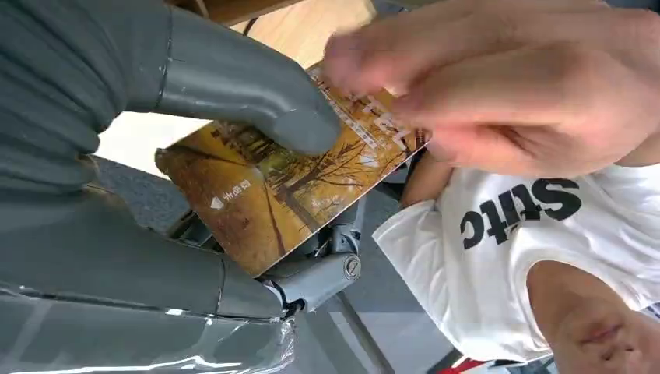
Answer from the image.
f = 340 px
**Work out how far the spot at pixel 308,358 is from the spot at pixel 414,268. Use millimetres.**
About 677 millimetres

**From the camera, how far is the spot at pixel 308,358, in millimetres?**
About 1144 millimetres

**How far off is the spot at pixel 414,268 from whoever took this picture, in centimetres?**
About 66.9 centimetres

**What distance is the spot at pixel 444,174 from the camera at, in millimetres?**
About 691 millimetres

